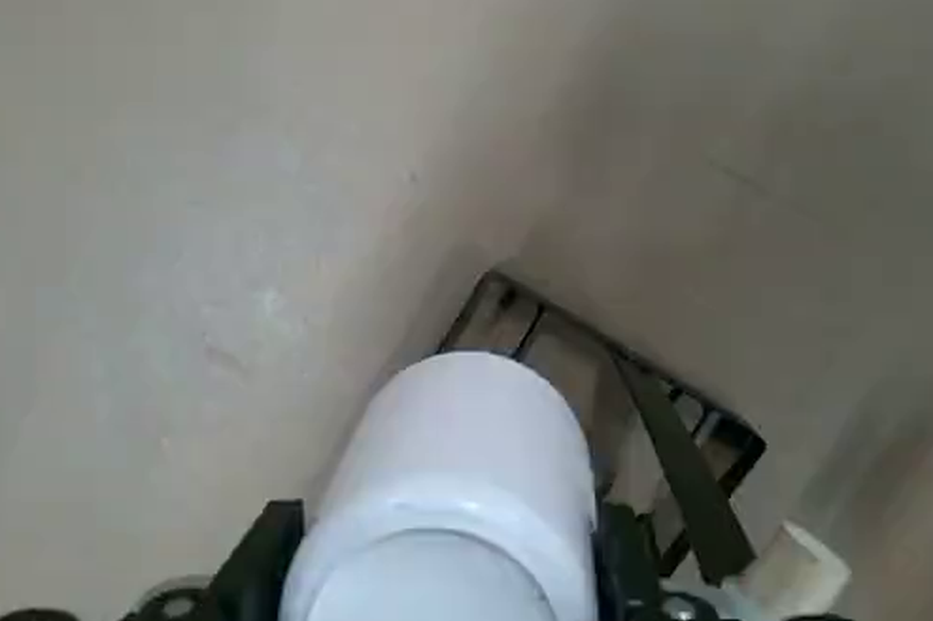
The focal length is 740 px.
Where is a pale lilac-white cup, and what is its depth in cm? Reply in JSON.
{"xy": [450, 459], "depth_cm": 13.7}
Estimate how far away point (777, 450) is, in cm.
30.5
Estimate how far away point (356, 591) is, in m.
0.128
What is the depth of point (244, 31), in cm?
28.1
